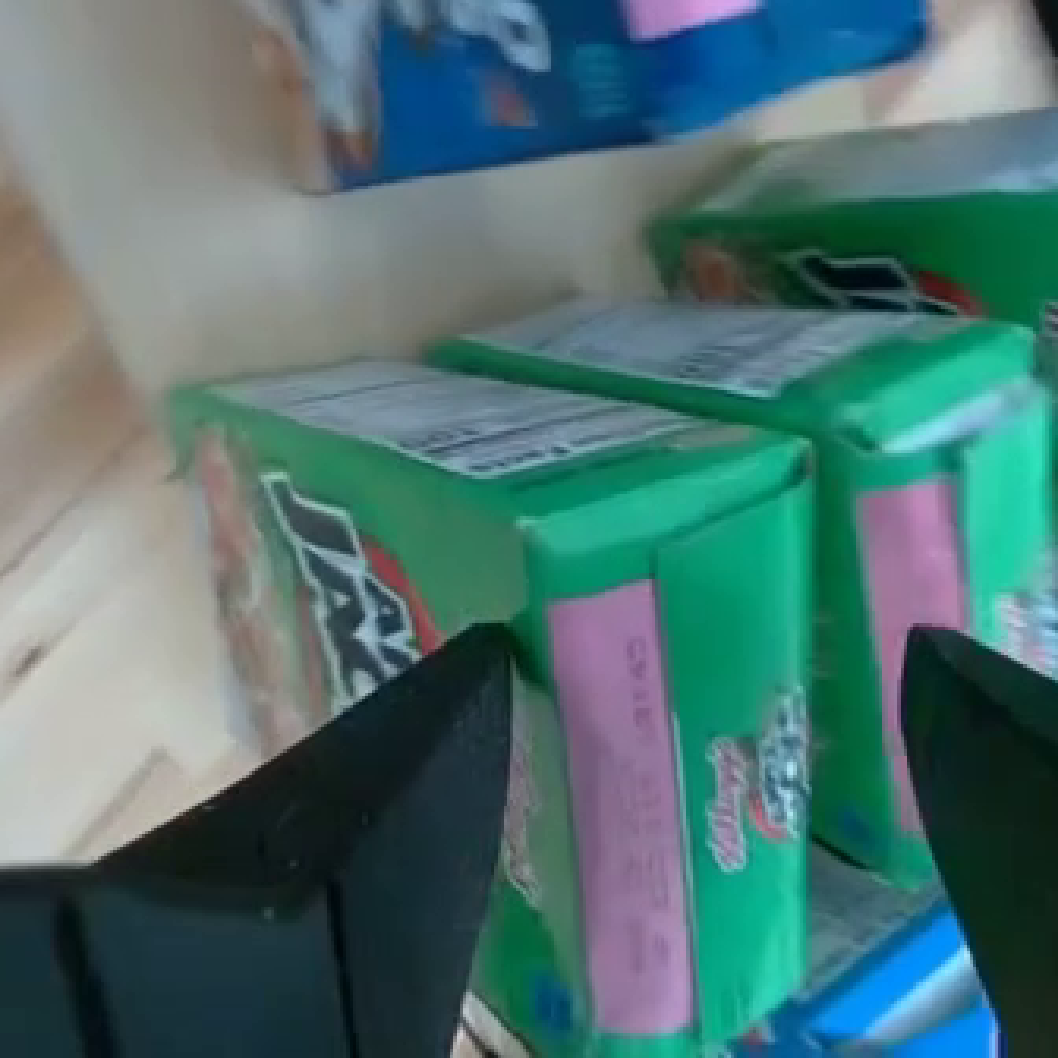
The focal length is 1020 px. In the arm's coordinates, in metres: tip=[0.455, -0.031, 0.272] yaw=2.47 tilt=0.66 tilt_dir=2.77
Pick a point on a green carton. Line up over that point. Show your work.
Green carton: pixel (546, 681)
Spot straight below the gripper: (679, 658)
Gap right in the picture ≈ -0.015 m
Gap up in the picture ≈ 0.000 m
Picture right, in the arm's axes = (cos(yaw), sin(yaw)) = (cos(2.47), sin(2.47)) = (-0.783, 0.622)
Picture up, in the arm's axes = (-sin(yaw), cos(yaw)) = (-0.622, -0.783)
Move = gap right · picture right + gap up · picture up = -0.015 · (-0.783, 0.622) + 0.000 · (-0.622, -0.783) = (0.012, -0.009) m
New position = tip + move = (0.455, -0.031) + (0.012, -0.009) = (0.467, -0.040) m
Length of the move = √(0.012² + (-0.009)²) = 0.015 m
Lined up before the move (within 0.02 m)? 0.015 < 0.02, so yes
